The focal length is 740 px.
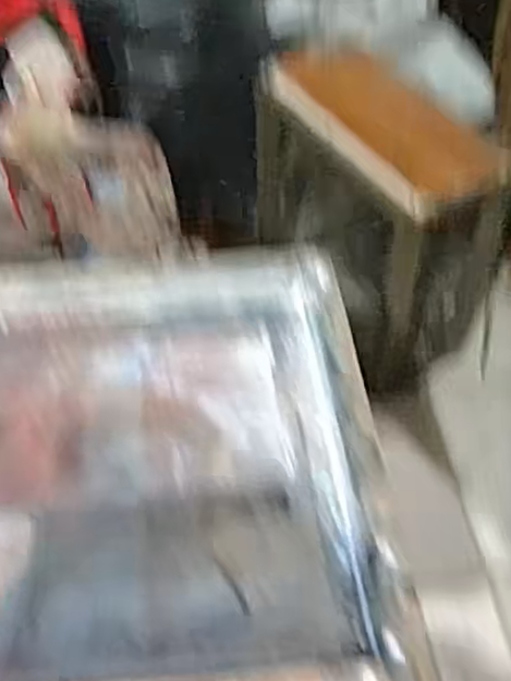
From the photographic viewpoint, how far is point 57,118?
0.91 m

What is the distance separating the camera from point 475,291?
1545mm

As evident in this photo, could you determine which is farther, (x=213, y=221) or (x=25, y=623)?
(x=213, y=221)

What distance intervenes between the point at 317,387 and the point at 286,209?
907mm

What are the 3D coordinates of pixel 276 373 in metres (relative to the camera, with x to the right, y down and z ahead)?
(0.021, 0.034, 0.772)

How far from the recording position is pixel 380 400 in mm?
1583

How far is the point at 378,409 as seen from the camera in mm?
1584

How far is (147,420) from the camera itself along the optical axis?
28.27 inches

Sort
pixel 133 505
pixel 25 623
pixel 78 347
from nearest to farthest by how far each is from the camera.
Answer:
pixel 25 623, pixel 133 505, pixel 78 347

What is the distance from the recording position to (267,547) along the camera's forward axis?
64.9 cm

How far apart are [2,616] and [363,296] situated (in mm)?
1125

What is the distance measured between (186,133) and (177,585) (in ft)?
3.92

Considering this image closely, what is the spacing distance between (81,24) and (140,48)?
0.14 meters

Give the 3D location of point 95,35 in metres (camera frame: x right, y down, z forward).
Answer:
(-0.315, -0.600, 1.439)

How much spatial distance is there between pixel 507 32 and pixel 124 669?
156.1 centimetres

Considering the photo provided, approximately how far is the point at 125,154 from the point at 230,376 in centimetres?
34.0

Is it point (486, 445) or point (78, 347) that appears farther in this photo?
point (486, 445)

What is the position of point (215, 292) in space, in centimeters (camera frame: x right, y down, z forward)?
(-4.7, -5.5, 85.4)

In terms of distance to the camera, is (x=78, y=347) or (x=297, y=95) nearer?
(x=78, y=347)

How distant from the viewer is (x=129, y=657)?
0.59 m

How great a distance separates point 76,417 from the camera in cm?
71.9

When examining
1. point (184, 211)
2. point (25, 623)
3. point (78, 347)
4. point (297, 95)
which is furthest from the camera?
point (184, 211)

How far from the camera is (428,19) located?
160.9 centimetres
